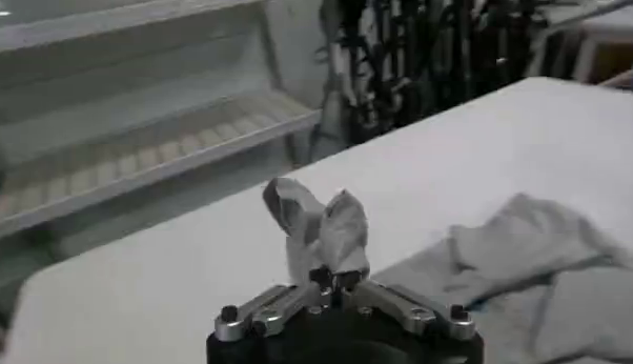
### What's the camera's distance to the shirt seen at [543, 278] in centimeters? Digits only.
38.3

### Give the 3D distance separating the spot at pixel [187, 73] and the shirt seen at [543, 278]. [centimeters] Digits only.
117.2

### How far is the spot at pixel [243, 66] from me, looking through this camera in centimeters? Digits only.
127.7

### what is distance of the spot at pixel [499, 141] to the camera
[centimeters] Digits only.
66.4

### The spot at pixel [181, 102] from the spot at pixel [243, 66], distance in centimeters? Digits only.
25.8

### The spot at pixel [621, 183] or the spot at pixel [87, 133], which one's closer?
spot at pixel [621, 183]

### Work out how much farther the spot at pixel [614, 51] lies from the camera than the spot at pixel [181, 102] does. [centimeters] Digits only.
89.1

